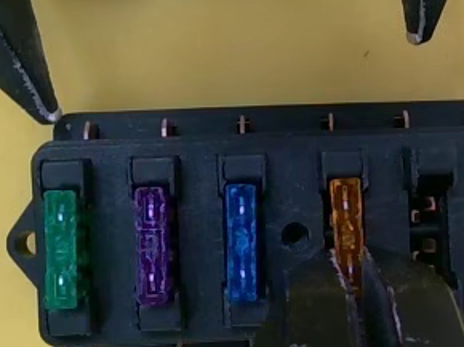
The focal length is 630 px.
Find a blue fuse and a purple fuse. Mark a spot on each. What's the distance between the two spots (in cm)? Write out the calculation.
Blue fuse: pixel (239, 195), depth ≈ 10.8 cm
Purple fuse: pixel (154, 215), depth ≈ 10.7 cm
Gap across the image ≈ 1.5 cm
Depth gap = 10.8 - 10.7 = 0.1 cm
Distance = sqrt(gap across the image^2 + depth gap^2) = sqrt(1.5^2 + 0.1^2) = 1.5 cm
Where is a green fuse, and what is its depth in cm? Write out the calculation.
Pixel: (64, 287)
Edge pixels: (62, 190), (65, 309)
Span in the image = sqrt((65 - 62)^2 + (309 - 190)^2) = 119 px
Real span ≈ 2.0 cm
Depth = focal length * real span / span in the image = 630 * 2.0 / 119 = 10.6 cm
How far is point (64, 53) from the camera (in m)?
0.133
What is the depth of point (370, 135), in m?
0.113
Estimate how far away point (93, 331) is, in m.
0.108
